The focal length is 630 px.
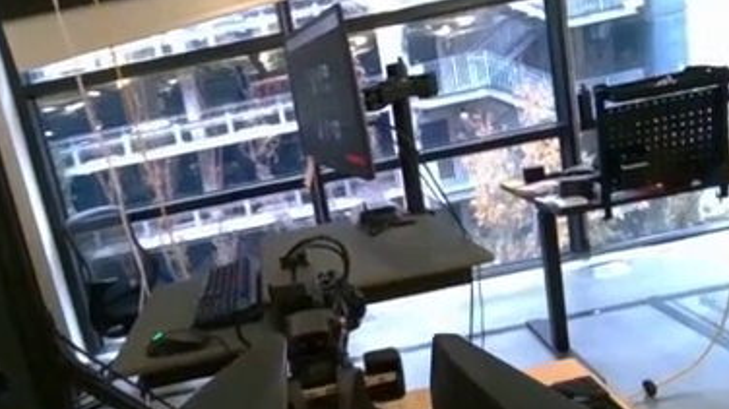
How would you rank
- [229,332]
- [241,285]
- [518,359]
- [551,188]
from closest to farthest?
[229,332] → [241,285] → [551,188] → [518,359]

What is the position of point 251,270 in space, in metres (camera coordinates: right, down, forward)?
(-0.300, 0.174, 1.641)

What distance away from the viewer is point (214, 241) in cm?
390.4

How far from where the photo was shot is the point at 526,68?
4089 millimetres

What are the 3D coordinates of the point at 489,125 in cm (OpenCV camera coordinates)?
(77.2, -49.0, 412.6)

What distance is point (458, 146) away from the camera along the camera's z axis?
411.6 centimetres

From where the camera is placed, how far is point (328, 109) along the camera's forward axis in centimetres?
138.1

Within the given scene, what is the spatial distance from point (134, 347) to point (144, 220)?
9.032ft

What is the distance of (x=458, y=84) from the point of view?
13.308ft

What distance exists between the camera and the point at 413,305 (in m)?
3.870

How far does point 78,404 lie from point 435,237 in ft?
2.844

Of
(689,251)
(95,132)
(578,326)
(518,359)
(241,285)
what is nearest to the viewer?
(241,285)

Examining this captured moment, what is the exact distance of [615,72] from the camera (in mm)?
4174

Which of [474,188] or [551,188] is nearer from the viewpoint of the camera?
[551,188]

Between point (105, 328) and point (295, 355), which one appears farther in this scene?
point (105, 328)

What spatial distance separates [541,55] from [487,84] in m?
0.368

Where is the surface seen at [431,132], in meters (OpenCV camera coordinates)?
(0.407, -0.442, 4.091)

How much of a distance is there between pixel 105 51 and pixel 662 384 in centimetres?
332.3

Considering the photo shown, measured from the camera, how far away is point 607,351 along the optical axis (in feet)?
9.795

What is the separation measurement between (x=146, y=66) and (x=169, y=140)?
44.6 cm

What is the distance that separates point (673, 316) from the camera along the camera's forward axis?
10.654ft

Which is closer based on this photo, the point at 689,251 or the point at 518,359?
the point at 518,359

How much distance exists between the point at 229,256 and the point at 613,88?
2416 mm
